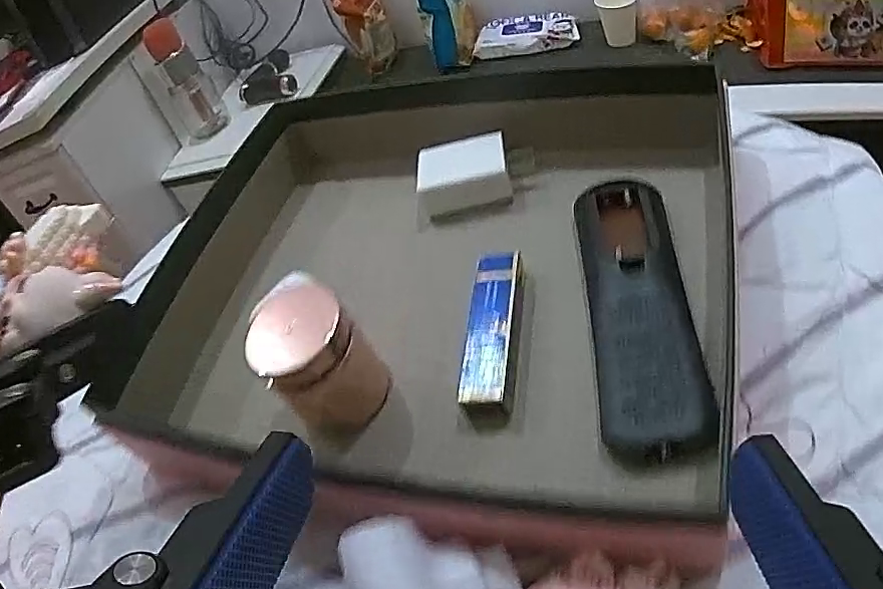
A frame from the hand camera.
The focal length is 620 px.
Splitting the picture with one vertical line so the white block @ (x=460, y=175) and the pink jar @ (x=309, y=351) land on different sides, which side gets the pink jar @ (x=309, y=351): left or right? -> Left.
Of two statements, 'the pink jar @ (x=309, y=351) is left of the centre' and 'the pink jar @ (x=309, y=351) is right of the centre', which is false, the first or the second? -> The second.
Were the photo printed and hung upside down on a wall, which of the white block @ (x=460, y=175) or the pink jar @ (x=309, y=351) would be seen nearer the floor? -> The white block.
